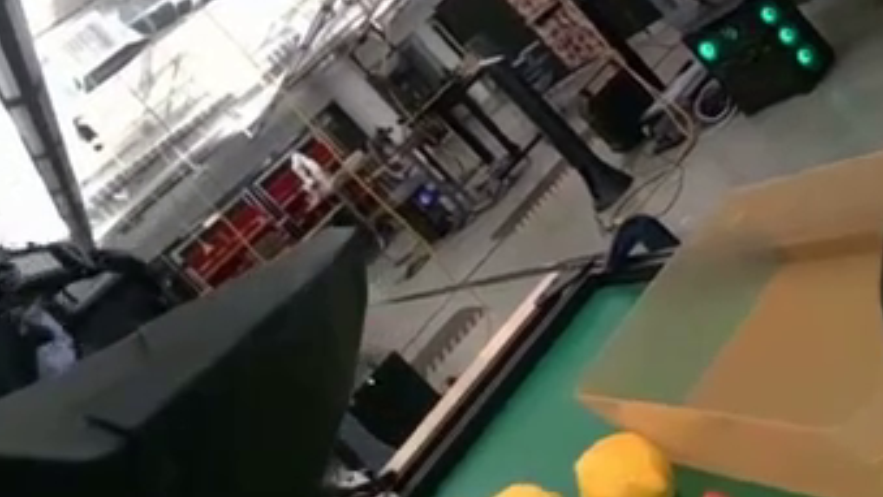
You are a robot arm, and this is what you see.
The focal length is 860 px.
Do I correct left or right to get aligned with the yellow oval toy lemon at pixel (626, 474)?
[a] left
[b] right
b
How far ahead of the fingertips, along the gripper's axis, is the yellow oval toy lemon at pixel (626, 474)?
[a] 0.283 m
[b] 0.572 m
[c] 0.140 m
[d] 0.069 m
a
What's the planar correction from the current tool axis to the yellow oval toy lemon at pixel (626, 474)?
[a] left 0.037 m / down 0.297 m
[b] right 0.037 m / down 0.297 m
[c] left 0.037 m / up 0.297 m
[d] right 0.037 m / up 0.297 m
b
